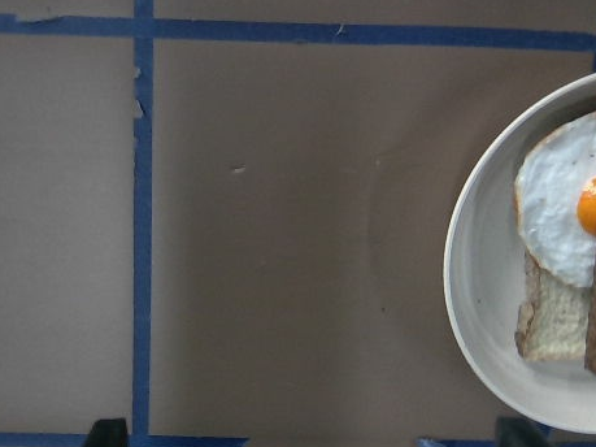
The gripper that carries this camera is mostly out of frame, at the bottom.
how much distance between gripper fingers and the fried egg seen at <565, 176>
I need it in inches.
Approximately 8 inches.
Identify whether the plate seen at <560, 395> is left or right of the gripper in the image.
Right.
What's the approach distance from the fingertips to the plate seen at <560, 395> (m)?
Approximately 0.18 metres.
